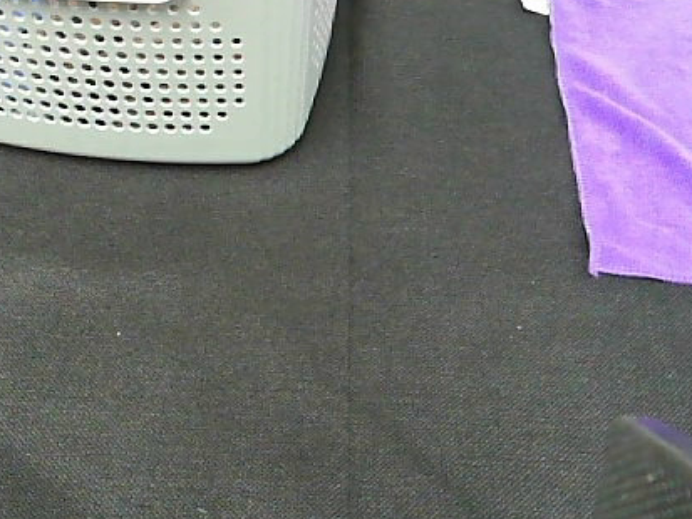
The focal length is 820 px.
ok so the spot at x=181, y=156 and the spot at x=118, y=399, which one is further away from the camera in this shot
I'd go with the spot at x=181, y=156.
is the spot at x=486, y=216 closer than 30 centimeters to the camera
No
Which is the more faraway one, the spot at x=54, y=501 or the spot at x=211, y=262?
The spot at x=211, y=262, it's more distant.
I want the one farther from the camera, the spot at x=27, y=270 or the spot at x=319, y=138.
The spot at x=319, y=138, it's more distant.
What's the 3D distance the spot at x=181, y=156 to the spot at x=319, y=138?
That's roughly 9.0 centimeters.
